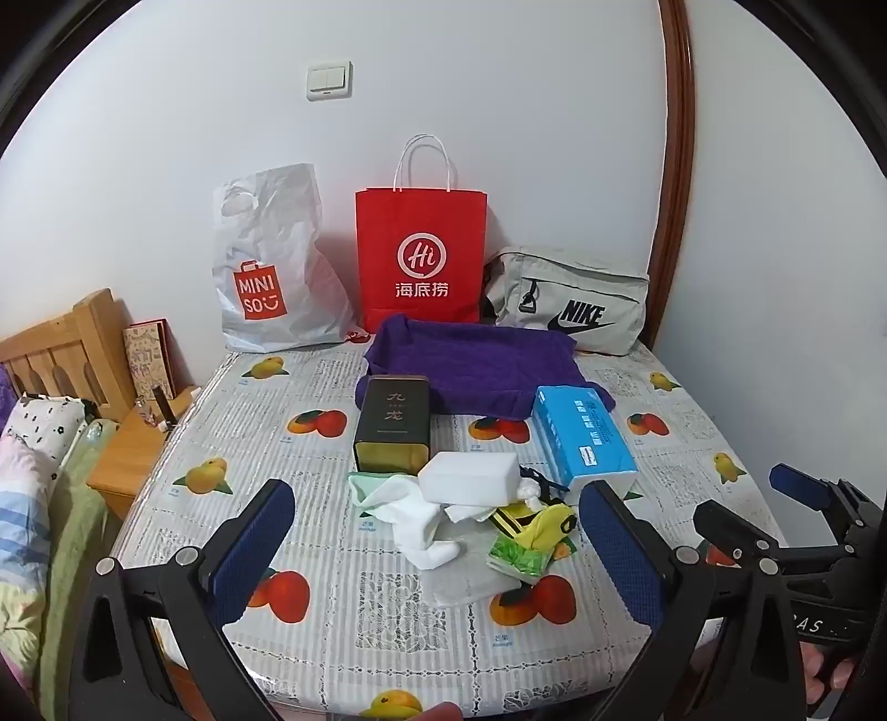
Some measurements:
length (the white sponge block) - 9cm
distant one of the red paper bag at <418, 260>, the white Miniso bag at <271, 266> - The red paper bag
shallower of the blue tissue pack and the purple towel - The blue tissue pack
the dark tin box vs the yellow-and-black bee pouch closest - The yellow-and-black bee pouch
